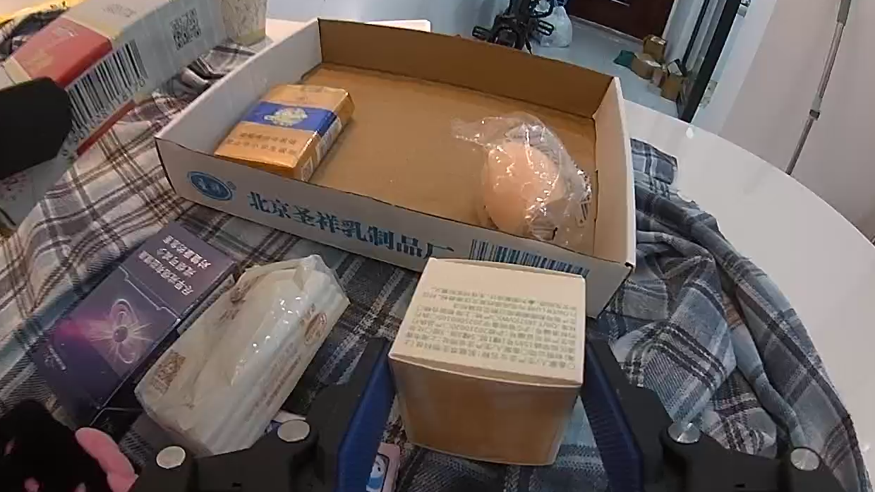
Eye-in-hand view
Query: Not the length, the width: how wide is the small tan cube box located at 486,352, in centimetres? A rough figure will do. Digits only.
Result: 5
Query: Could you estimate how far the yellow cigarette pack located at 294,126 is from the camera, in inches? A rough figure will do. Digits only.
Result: 9
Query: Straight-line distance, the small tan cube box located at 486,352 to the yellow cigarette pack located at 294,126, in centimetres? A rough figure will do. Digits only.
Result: 18
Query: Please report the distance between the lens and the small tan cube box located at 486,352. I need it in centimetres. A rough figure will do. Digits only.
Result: 11
